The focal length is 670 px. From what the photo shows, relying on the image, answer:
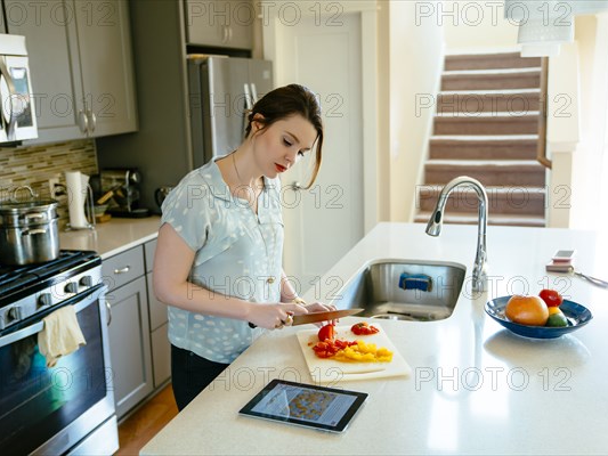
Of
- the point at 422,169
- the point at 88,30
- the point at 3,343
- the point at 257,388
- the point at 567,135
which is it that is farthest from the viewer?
the point at 422,169

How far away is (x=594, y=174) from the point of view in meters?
5.45

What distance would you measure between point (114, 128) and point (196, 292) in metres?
2.07

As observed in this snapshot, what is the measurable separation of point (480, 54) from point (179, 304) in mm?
5673

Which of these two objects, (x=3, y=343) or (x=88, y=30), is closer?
(x=3, y=343)

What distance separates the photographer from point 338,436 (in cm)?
127

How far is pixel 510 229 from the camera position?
3.08m

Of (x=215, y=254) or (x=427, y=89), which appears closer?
(x=215, y=254)

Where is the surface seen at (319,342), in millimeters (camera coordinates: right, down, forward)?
(41, 294, 1709)

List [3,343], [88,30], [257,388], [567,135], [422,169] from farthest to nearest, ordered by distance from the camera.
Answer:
[422,169] > [567,135] > [88,30] > [3,343] > [257,388]

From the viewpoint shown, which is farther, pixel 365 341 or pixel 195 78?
pixel 195 78

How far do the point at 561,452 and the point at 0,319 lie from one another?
1.77 m

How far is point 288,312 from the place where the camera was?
5.38ft

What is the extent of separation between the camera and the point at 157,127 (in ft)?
11.9

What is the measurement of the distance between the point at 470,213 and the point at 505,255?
9.25 feet

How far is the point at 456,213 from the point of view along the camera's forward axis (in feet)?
17.7

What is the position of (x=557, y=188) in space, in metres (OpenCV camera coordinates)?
(1.75, -0.27, 4.64)

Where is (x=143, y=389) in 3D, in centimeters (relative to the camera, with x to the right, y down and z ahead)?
(-77, 77, 319)

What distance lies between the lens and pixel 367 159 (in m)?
4.18

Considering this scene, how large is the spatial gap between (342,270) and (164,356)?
52.6 inches

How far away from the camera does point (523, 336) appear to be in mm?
1765

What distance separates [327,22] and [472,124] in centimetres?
224

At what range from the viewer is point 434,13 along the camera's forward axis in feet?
18.9
